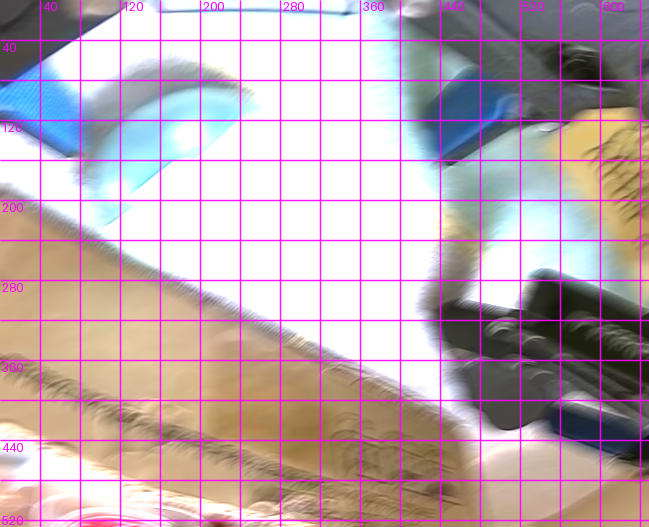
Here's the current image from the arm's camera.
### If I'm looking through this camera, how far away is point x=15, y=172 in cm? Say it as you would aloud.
Fifteen centimetres.

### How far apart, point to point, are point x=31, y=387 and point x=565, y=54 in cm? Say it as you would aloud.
Fourteen centimetres.

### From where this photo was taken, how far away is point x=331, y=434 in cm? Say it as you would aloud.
Eighteen centimetres.

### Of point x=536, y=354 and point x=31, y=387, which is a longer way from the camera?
Point x=536, y=354.

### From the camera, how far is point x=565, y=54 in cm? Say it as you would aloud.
Nine centimetres.

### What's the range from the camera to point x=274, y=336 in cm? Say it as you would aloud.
Twenty centimetres.

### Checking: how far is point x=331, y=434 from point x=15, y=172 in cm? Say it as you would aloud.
Fourteen centimetres.

